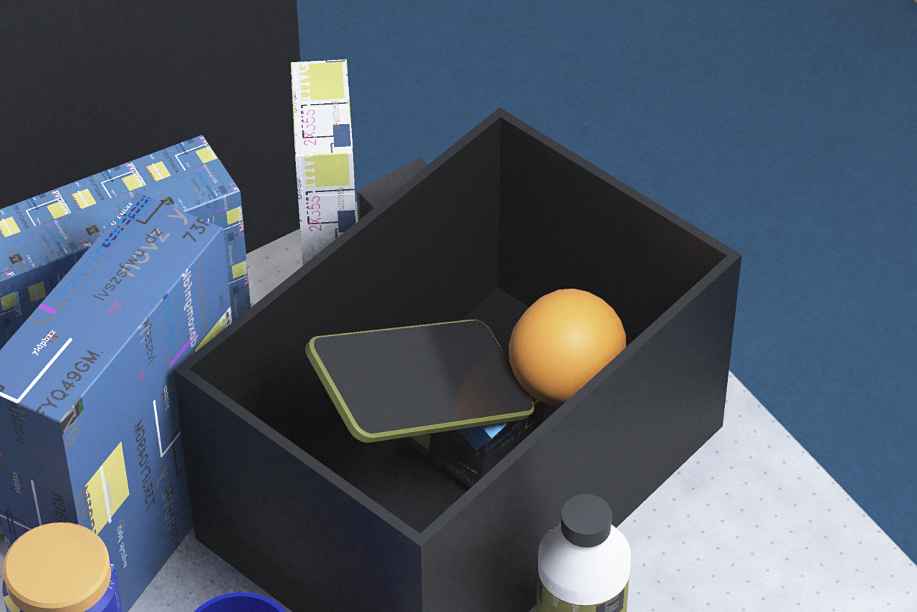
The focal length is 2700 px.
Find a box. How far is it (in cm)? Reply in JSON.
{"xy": [322, 153], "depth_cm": 173.0}
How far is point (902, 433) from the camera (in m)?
3.011
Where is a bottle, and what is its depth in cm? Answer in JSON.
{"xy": [583, 561], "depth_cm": 160.7}
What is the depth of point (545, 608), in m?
1.646
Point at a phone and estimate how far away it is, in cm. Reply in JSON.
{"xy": [418, 379], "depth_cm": 166.2}
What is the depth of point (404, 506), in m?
1.767
